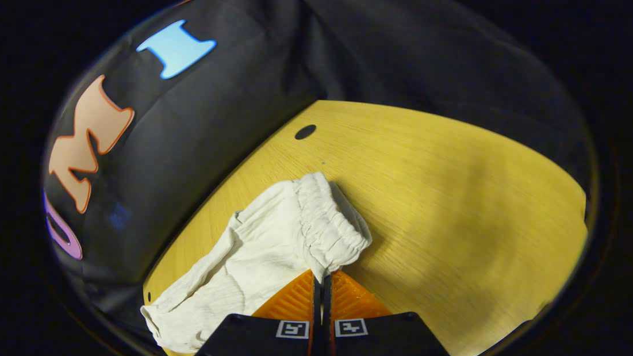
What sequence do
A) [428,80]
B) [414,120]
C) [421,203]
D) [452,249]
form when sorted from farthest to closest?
[428,80], [414,120], [421,203], [452,249]

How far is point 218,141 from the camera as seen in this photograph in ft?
1.325

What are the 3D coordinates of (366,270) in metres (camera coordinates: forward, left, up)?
(0.139, -0.044, -0.091)

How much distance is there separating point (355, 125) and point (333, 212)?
0.228m

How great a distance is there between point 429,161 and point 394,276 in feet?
0.488

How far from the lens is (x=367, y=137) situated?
0.275 metres

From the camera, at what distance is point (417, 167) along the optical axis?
0.189 m

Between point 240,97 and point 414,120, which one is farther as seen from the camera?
point 240,97

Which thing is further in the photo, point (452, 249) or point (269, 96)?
point (269, 96)

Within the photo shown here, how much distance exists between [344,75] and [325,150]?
0.406 m

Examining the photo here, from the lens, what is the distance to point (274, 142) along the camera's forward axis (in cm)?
44.6

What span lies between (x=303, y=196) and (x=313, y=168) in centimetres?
10.9

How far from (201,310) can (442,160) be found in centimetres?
40.9

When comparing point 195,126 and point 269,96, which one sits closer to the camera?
point 195,126

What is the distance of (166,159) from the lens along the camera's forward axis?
1.075ft

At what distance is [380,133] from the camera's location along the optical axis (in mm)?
266

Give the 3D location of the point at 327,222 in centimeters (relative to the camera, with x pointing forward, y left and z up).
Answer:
(14.7, -0.9, -4.1)

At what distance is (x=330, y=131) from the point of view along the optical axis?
0.345 meters

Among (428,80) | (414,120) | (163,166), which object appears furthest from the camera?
(428,80)

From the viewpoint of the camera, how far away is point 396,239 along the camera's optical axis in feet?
0.480

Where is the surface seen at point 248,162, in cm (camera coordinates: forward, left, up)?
(44.5, 17.2, 4.7)

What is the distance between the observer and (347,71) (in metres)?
0.519

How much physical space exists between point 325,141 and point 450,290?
1.014 feet
